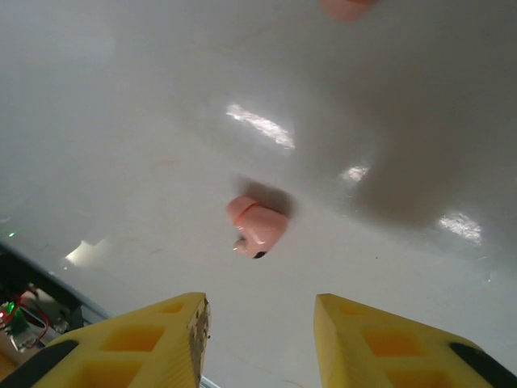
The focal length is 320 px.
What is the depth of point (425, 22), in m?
0.07
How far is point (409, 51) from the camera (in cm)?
7.7
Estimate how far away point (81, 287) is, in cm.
24.2
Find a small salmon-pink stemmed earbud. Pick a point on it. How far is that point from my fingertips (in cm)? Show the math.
Where the fingertips would meet: pixel (261, 307), depth ≈ 9.4 cm
Small salmon-pink stemmed earbud: pixel (261, 225), depth ≈ 11.2 cm
Ahead = object depth - fingertip depth = 11.2 - 9.4 = 1.8 cm
Right of the fingertips ≈ 0.0 cm
Down from the fingertips ≈ -2.2 cm
Total distance = √(ahead² + right² + down²) = √(1.8² + 0.0² + (-2.2)²) = 2.8 cm
